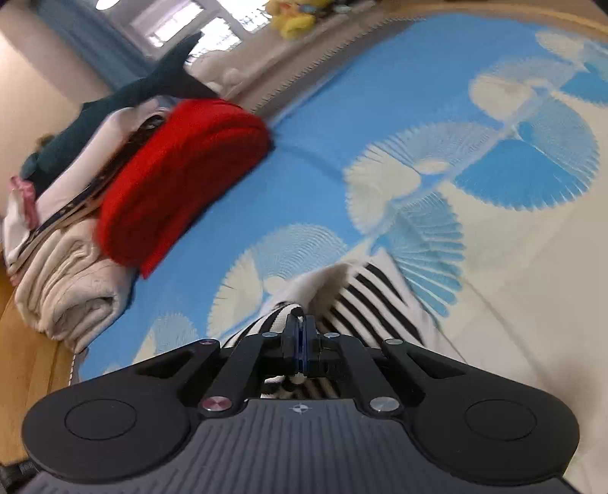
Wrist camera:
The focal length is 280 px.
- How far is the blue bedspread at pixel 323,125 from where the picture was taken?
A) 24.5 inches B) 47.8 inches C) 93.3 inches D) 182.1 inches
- A
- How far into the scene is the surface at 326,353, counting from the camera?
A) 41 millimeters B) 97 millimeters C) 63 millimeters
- B
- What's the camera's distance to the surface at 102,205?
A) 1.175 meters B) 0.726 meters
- B
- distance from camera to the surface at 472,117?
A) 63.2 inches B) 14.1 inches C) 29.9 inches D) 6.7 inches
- B
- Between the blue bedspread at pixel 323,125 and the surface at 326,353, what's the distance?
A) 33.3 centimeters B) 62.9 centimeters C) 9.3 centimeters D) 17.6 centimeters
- B
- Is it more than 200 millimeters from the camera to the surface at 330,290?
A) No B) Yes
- B
